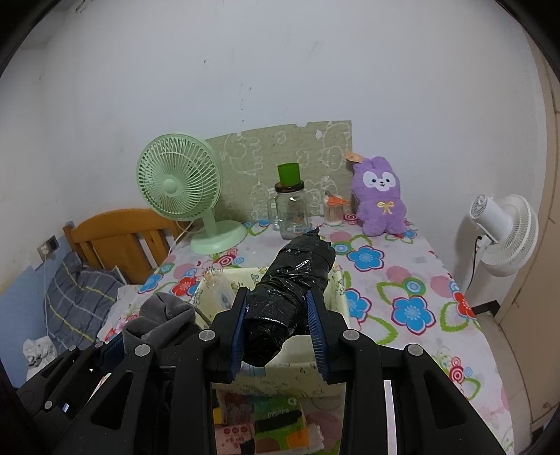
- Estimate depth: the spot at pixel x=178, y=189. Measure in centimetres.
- 42 centimeters
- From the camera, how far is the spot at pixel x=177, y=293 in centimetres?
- 42 centimeters
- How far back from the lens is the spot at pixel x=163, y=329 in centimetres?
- 10 centimeters
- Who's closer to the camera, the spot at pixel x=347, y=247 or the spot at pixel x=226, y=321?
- the spot at pixel x=226, y=321
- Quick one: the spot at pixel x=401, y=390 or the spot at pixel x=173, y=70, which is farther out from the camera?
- the spot at pixel x=173, y=70
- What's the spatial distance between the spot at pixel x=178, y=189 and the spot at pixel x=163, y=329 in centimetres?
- 39 centimeters
